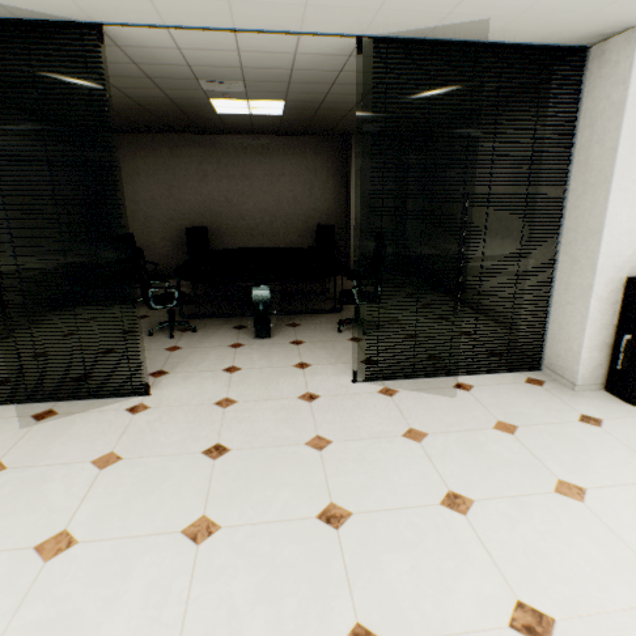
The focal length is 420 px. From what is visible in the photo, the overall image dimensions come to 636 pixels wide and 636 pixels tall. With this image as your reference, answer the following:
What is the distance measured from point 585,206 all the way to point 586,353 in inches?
52.7

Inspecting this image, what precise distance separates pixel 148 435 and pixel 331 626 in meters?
2.06

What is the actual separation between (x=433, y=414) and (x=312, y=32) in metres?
3.22

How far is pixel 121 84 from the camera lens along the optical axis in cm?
480

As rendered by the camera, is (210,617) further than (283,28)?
No

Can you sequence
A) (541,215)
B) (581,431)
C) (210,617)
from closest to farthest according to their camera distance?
(210,617)
(581,431)
(541,215)

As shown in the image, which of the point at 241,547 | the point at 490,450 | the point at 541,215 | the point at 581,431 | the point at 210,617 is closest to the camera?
the point at 210,617

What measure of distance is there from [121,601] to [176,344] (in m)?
3.55

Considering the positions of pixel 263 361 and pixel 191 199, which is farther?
pixel 191 199

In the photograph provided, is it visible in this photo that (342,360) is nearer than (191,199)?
Yes

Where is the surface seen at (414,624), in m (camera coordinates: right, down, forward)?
(0.42, 1.33, 1.81)

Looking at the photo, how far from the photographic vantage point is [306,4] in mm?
2767

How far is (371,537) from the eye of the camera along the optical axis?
7.48 ft

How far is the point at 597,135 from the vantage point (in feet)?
11.5

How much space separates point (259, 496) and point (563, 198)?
377 centimetres

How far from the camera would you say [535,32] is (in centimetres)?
321

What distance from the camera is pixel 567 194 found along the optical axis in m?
3.89

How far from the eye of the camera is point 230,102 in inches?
226

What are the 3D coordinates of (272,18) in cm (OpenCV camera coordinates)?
(-32, -214, 300)

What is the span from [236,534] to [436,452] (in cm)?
150

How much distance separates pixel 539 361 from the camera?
14.5ft

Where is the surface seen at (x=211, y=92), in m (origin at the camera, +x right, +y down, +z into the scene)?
(-1.30, -2.77, 5.15)

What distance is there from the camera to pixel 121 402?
382cm
